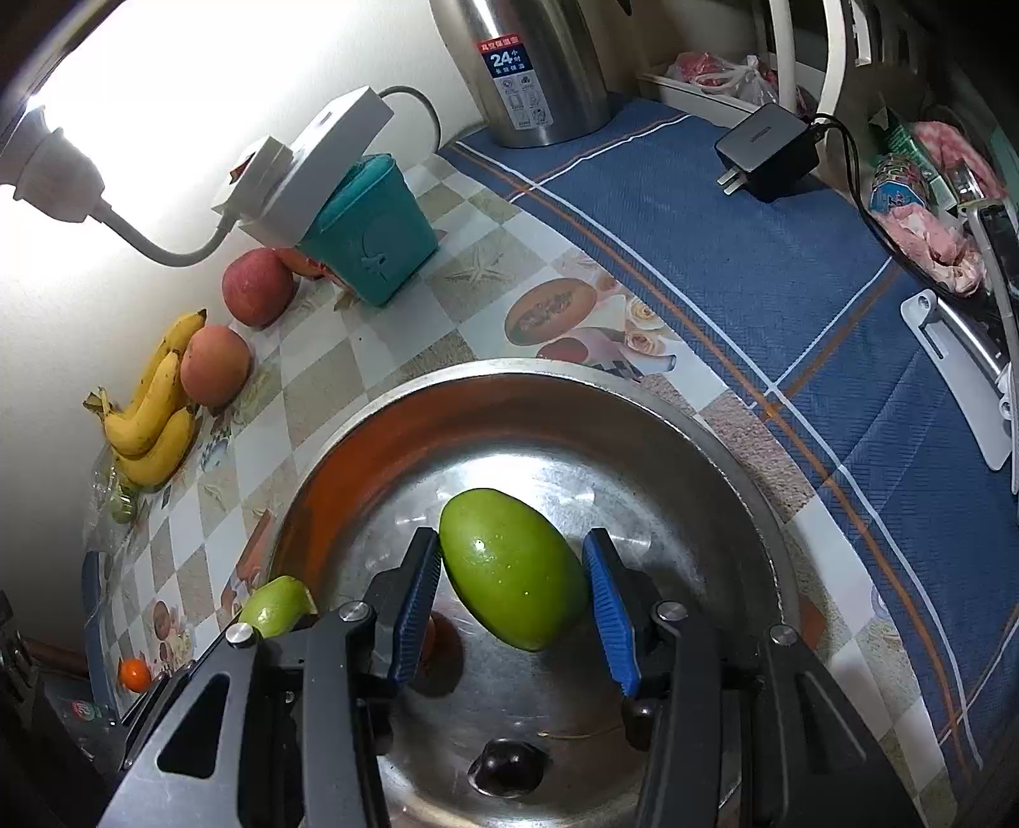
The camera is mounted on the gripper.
Does the green fruit at (511, 567) have a width above 3 in?
1: No
2: Yes
=> 1
To get the metal bowl at (574, 441) onto the green fruit at (511, 567), is the required image direction down or up?
1: down
2: up
=> 1
When the metal bowl at (574, 441) is the comparison point, does the green fruit at (511, 567) sit closer to the camera or farther from it?
1: farther
2: closer
=> 2
